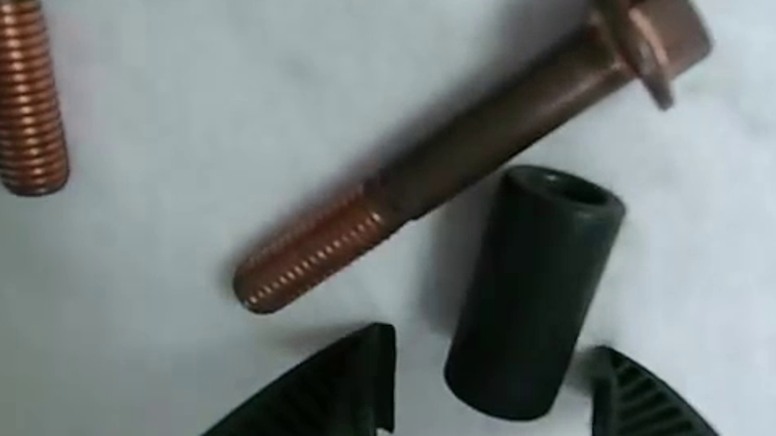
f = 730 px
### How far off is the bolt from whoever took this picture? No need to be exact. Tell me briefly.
About 113 mm.

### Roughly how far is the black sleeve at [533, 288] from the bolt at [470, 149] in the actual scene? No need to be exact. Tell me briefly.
About 24 mm apart.

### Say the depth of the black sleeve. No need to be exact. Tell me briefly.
117 mm or so.

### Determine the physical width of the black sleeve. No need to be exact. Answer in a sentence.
It measures about 20 mm.

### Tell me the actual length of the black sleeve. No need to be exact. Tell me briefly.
About 44 mm.

